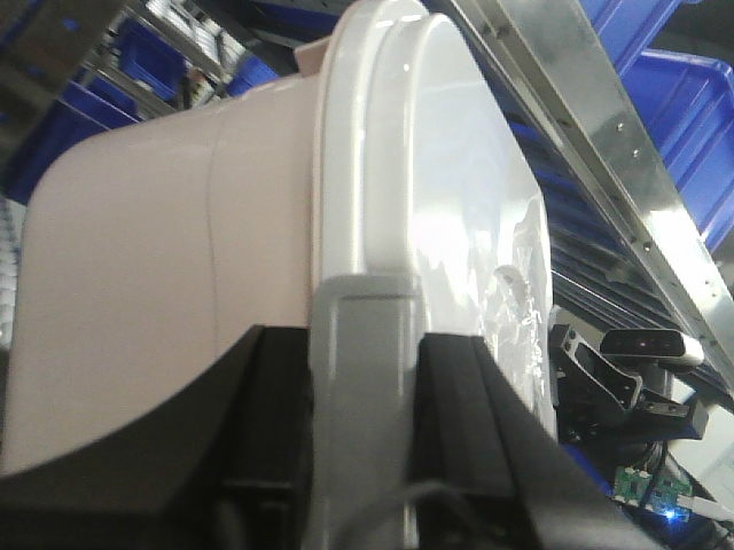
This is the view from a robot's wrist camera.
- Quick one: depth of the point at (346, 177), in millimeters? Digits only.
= 118
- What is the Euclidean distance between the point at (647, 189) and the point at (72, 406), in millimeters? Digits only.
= 781
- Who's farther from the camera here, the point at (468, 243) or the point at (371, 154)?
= point at (468, 243)
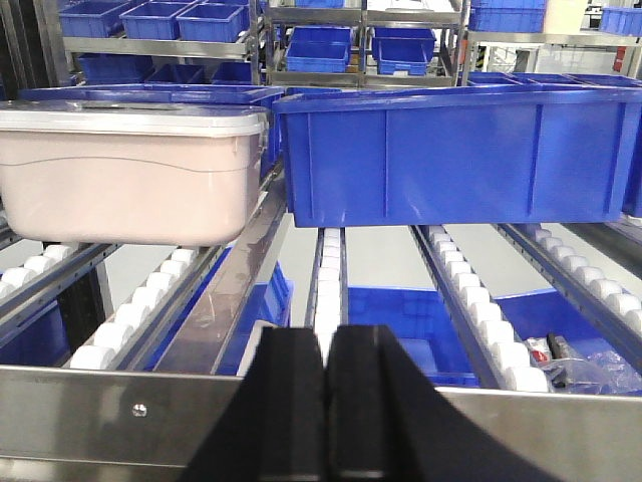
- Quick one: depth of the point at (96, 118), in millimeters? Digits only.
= 503
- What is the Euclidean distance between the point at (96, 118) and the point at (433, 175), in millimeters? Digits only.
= 403
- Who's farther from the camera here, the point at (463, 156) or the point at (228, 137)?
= point at (463, 156)
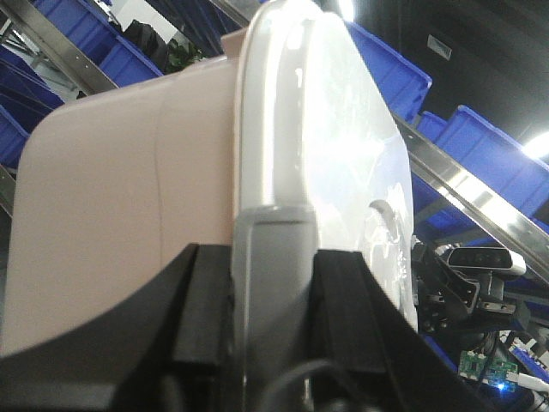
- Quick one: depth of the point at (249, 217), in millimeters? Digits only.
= 111
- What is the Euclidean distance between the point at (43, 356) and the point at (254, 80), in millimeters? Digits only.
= 85
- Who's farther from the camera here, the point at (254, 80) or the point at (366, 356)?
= point at (254, 80)
